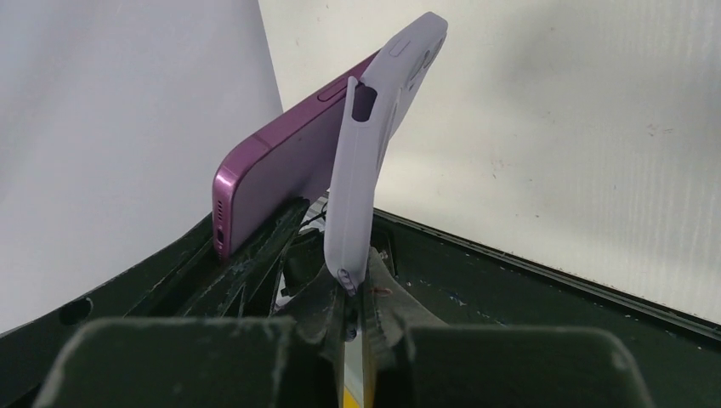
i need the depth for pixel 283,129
11.8 centimetres
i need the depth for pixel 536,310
31.2 centimetres
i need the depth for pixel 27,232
63.4 centimetres
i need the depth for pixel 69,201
65.3 centimetres
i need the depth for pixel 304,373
4.1 centimetres
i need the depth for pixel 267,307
17.2 centimetres
